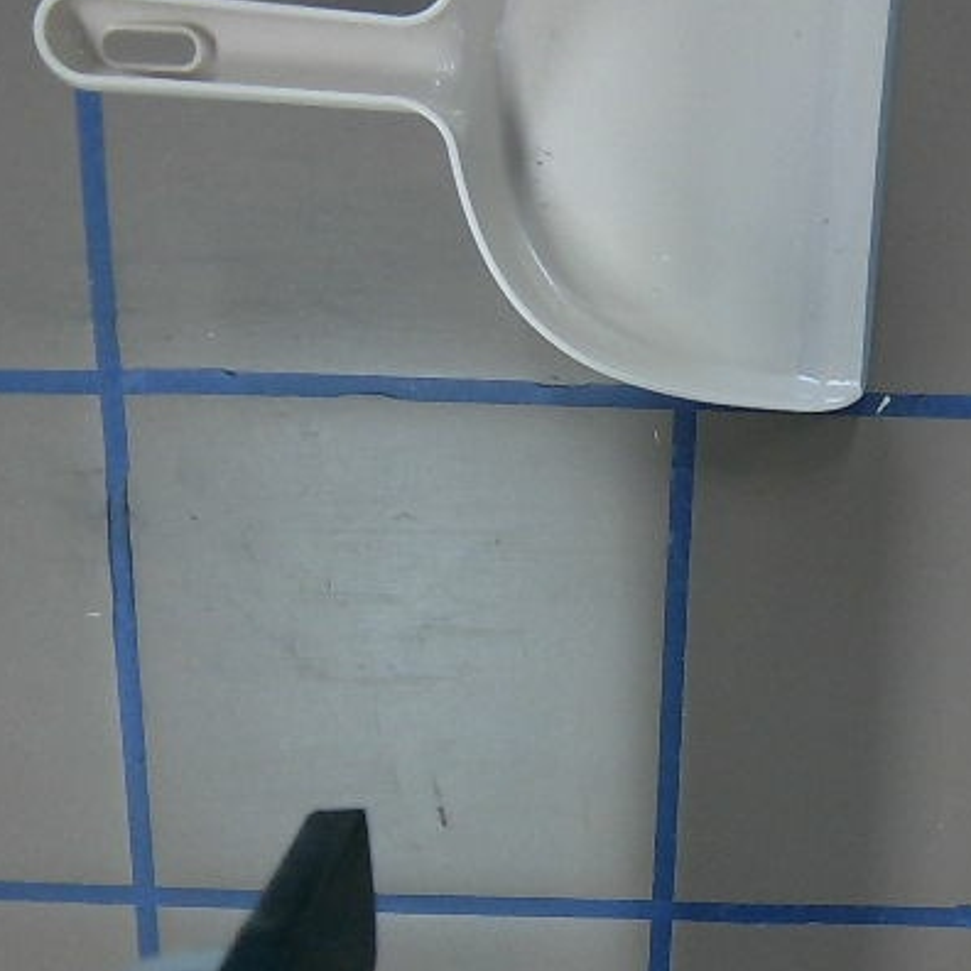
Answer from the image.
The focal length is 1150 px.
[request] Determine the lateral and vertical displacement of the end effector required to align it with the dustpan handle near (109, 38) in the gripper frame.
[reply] Left: 18.7 cm, then up: 15.3 cm
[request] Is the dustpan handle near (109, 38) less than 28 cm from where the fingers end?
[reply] No
